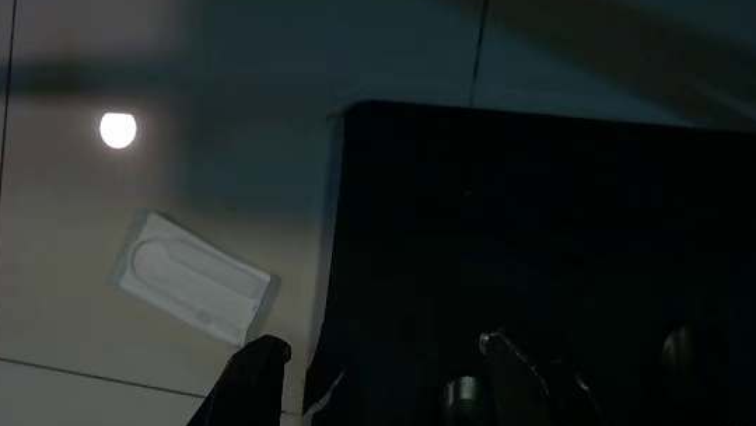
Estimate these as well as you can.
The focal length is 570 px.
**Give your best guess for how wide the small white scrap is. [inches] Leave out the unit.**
3.9

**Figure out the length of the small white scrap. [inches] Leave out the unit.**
7.4

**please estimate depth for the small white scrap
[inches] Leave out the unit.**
27.8

